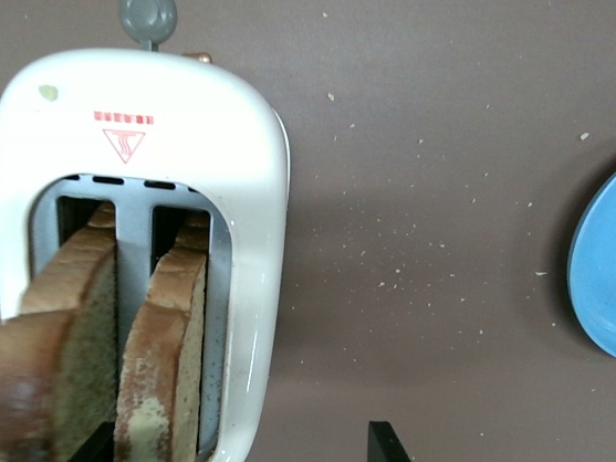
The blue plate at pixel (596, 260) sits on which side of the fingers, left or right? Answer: Looks like right.
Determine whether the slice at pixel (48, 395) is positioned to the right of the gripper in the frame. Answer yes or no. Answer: No
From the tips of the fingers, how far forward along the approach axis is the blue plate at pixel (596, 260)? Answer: Close to 0.189 meters.
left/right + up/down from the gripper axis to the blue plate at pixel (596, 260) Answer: It's 0.273 meters right and 0.054 meters up in the gripper's frame.
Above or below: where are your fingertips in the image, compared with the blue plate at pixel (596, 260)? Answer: The fingertips appear below the blue plate at pixel (596, 260) in the image.
